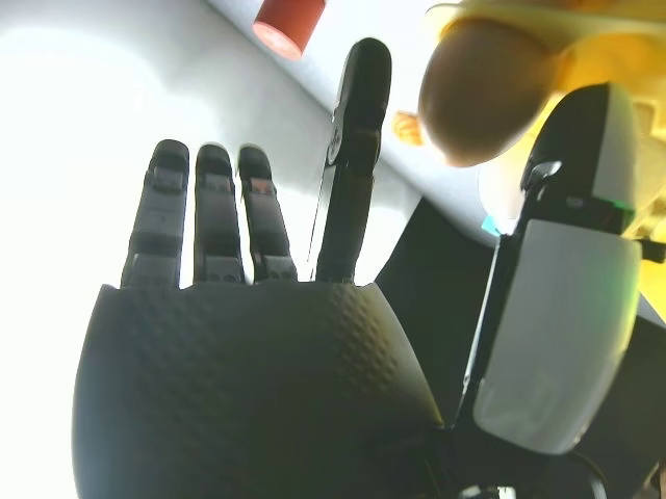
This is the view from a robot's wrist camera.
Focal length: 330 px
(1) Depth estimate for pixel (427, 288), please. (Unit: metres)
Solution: approximately 0.714 meters
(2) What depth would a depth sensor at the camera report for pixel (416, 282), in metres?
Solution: approximately 0.696 meters
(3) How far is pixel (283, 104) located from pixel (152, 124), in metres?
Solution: approximately 0.143 meters
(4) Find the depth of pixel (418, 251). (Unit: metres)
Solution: approximately 0.674 meters
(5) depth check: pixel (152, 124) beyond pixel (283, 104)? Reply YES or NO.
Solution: NO
